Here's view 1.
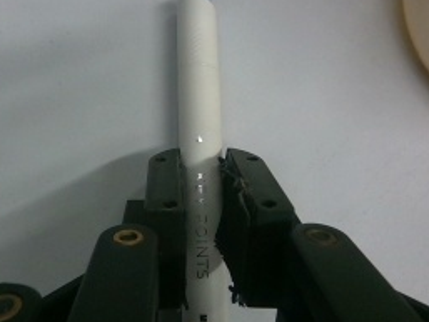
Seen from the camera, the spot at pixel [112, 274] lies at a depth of 60 millimetres.
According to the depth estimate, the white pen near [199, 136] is 92 millimetres from the camera.
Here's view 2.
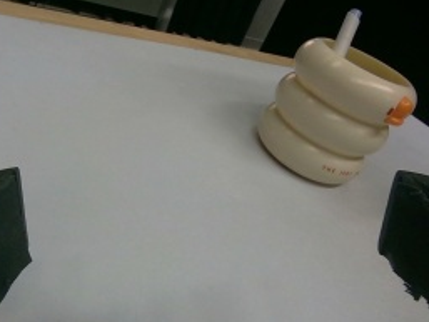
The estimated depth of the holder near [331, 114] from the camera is 295 millimetres.
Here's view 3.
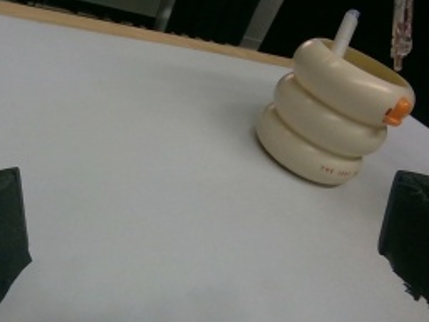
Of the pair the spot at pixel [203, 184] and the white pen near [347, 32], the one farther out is the white pen near [347, 32].
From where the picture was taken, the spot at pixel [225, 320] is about 180 millimetres away.
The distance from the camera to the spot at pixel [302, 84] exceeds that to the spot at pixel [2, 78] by 49 millimetres.
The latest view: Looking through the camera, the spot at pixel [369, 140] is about 306 millimetres away.
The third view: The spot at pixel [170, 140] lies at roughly 287 millimetres from the camera.
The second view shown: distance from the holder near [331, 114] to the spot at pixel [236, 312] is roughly 176 millimetres
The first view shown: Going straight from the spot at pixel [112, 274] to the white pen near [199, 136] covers 43 millimetres.
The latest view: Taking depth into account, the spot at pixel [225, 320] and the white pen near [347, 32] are 242 millimetres apart.
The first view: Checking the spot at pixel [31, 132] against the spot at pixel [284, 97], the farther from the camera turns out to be the spot at pixel [284, 97].
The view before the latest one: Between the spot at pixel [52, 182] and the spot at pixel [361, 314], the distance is 199 millimetres.
